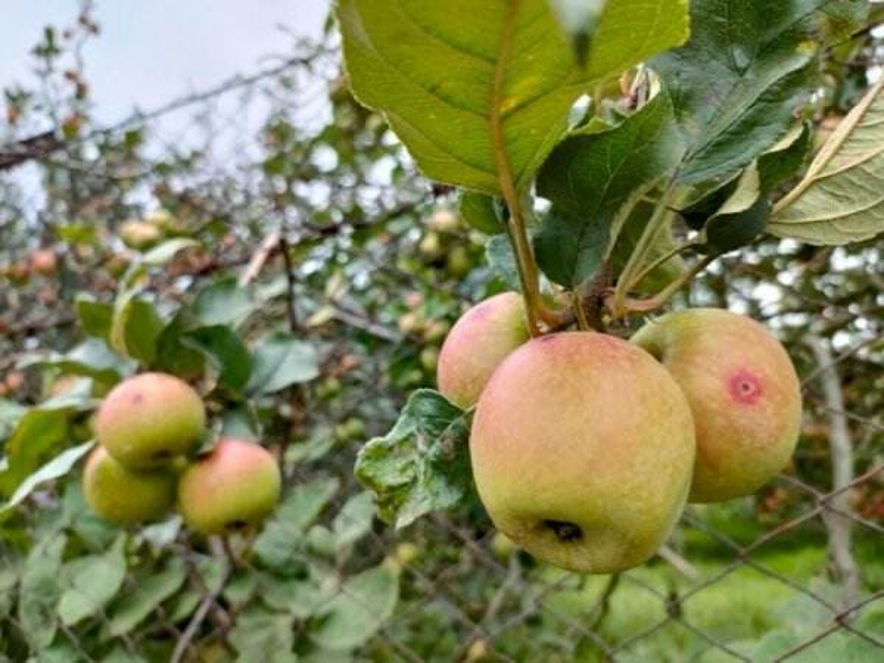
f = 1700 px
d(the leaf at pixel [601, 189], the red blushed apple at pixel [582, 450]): 84 mm
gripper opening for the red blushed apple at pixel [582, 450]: 61 mm
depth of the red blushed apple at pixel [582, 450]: 417 mm
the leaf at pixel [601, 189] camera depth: 465 mm
